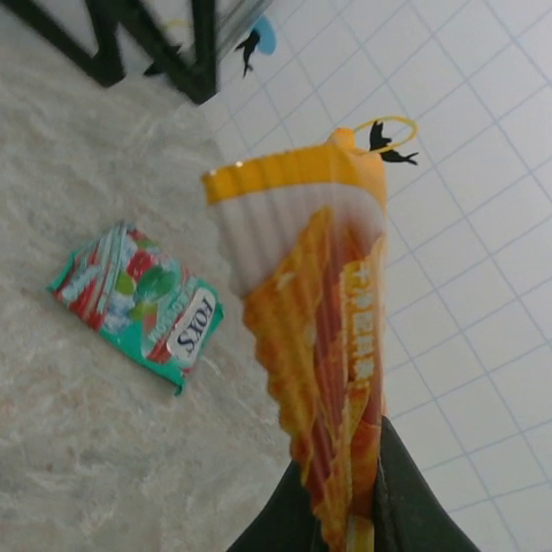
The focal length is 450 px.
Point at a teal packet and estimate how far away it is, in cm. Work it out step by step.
Position in the image: (133, 293)
Edges: (77, 249), (203, 347)
Size in pixels = √((203 − 77)² + (347 − 249)²) = 160 px
Real size ≈ 15.0 cm
Depth = focal length × real size ÷ size in pixels = 450 × 15.0 ÷ 160 = 42.2 cm
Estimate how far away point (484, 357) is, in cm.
57.2
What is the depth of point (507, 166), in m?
0.559
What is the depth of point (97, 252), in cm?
42.0
